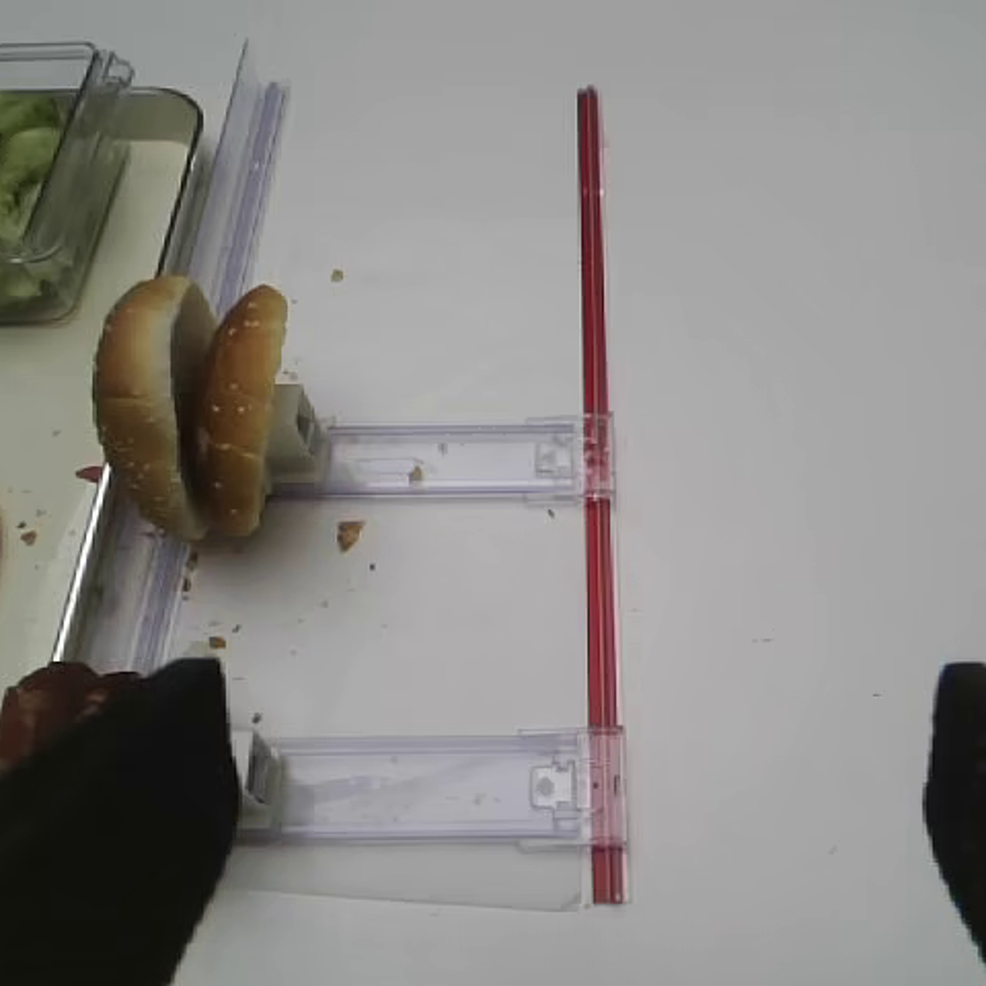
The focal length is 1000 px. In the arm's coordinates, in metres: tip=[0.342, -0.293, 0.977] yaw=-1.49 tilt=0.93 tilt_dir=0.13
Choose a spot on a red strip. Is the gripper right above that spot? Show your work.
Red strip: pixel (602, 641)
Where the gripper would land: (618, 952)
Offset right in the picture: about -0.004 m
Offset up in the picture: about 0.103 m
Picture right, in the arm's axes = (cos(yaw), sin(yaw)) = (cos(-1.49), sin(-1.49)) = (0.081, -0.997)
Picture up, in the arm's axes = (-sin(yaw), cos(yaw)) = (0.997, 0.081)
Move = offset right * picture right + offset up * picture up = -0.004 * (0.081, -0.997) + 0.103 * (0.997, 0.081) = (0.102, 0.012) m
Target = tip + move = (0.342, -0.293) + (0.102, 0.012) = (0.444, -0.281) m
Length of the move = sqrt(0.102^2 + 0.012^2) = 0.103 m
Lined up (within 0.02 m)? 0.103 >= 0.02, so no
